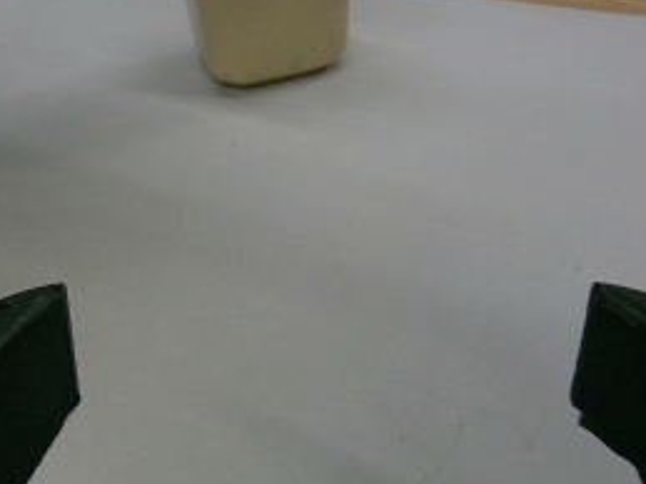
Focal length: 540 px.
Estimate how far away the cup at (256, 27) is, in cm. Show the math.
Actual size ≈ 8.2 cm
Opposite edges: (193, 27), (347, 27)
Size in the image = 347 − 193 = 154 px
Distance from the camera = focal length × actual size ÷ size in the image = 540 × 8.2 ÷ 154 = 28.8 cm
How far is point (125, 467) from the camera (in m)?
0.15
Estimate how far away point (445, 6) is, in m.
0.36
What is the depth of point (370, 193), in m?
0.23
